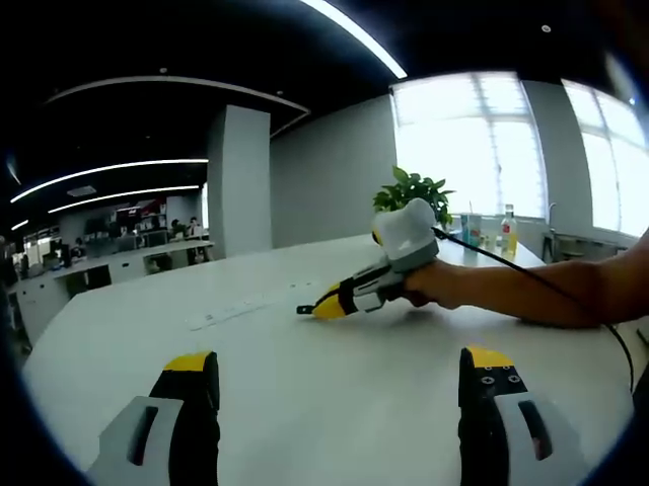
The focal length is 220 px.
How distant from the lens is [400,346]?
0.228m

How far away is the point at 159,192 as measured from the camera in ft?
12.491

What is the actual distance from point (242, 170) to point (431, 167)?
2.192 m

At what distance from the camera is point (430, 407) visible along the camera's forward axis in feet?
0.430

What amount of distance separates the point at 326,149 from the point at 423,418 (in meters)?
3.066

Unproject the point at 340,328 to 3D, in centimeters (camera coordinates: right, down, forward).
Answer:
(0.8, 10.2, 28.4)

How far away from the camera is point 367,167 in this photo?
2.434 meters

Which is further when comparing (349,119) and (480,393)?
(349,119)

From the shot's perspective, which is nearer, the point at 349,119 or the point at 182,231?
the point at 349,119

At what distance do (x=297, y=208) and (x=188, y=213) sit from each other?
3277mm

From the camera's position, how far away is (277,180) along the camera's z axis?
3.392 m

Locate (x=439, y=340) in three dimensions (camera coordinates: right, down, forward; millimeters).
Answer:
(129, 106, 227)

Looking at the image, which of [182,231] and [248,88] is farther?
[182,231]

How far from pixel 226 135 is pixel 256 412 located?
8.944 ft

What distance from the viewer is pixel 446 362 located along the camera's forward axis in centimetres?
18.4

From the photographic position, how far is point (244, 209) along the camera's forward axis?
2397 millimetres

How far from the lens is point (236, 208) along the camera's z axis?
2311mm

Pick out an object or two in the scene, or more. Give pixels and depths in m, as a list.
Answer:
- long white power strip (228, 313): 0.330 m
- green potted plant (409, 191): 0.855 m
- broad white worktop (304, 376): 0.189 m
